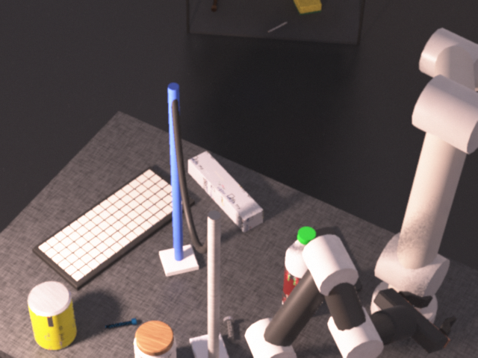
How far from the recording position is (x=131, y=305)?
2.086m

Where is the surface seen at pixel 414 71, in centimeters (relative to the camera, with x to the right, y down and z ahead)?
(52.5, -32.0, 342.7)

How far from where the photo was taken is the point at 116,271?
213.8cm

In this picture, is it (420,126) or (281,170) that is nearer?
(420,126)

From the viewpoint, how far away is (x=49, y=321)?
6.390 feet

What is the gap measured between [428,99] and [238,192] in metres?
0.591

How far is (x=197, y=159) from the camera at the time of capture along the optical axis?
228.3 cm

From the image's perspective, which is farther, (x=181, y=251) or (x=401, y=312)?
(x=181, y=251)

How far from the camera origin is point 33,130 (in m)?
3.229

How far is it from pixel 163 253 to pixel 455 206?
117.0 cm

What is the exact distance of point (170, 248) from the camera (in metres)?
2.177

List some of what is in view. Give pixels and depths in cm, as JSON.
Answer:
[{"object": "jar", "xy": [154, 341], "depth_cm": 191.2}, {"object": "box", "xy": [225, 191], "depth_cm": 222.7}]

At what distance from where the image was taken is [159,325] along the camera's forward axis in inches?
76.12

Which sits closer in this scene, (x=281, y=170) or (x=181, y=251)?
(x=181, y=251)

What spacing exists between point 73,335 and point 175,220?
0.892ft

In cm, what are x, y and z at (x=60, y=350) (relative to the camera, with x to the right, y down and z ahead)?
(-31.4, 30.3, 201.6)

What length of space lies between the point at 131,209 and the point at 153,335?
0.367 metres

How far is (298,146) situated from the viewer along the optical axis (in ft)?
10.524
